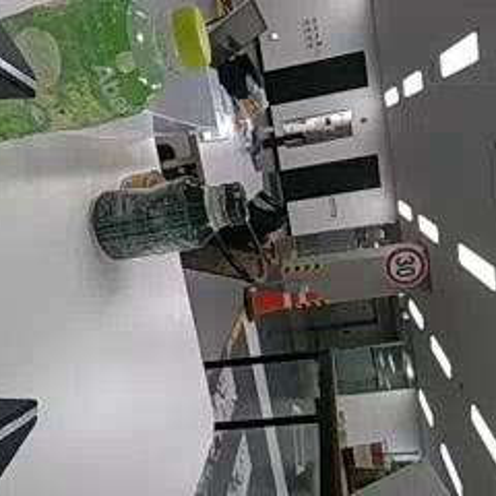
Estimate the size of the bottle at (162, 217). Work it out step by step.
Real size ~ 13.8 cm
Edges: (92, 228), (245, 205)
Size in pixels = sqrt((245 - 92)**2 + (228 - 205)**2) = 155 px
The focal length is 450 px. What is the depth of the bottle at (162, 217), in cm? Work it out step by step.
Depth = focal length * real size / size in pixels = 450 * 13.8 / 155 = 40.1 cm
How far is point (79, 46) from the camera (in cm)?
21.0
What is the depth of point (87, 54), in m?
0.210
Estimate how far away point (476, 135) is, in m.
4.851
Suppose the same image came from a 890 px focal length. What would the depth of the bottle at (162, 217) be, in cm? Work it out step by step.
Depth = focal length * real size / size in pixels = 890 * 13.8 / 155 = 79.2 cm
